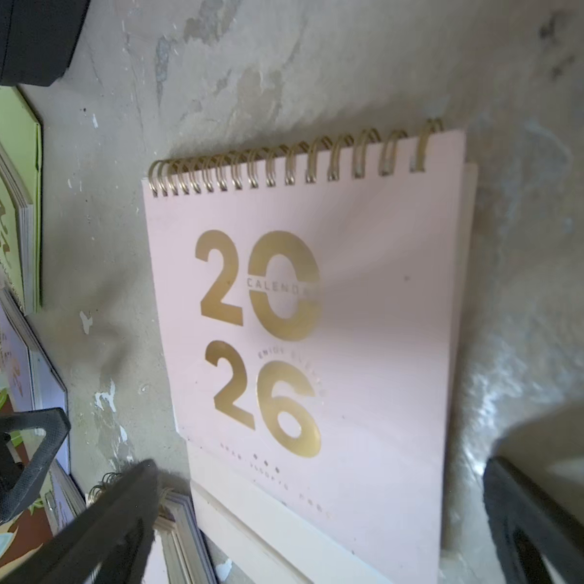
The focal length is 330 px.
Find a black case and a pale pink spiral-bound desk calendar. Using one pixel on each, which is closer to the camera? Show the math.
Black case: at (9, 41), depth: about 18.2 cm
Pale pink spiral-bound desk calendar: at (382, 229), depth: about 9.5 cm
Depths: 9.5 < 18.2
Answer: pale pink spiral-bound desk calendar
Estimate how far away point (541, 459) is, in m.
0.09
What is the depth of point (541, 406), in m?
0.09
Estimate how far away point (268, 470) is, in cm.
15.0
